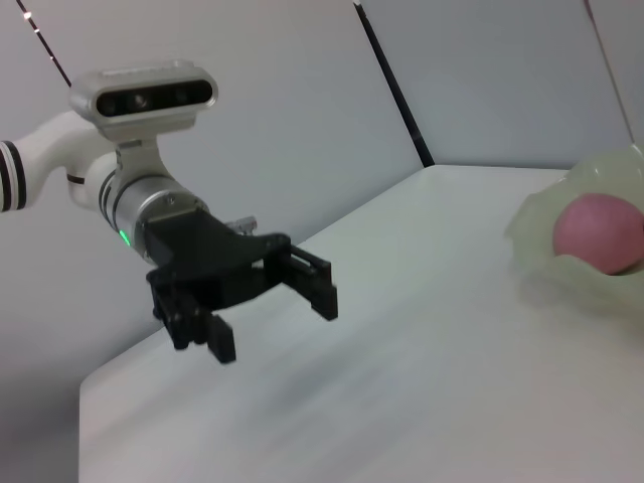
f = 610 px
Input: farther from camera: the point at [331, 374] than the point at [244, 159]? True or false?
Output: False
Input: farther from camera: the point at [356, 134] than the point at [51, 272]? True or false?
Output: True
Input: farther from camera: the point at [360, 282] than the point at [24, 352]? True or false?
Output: False
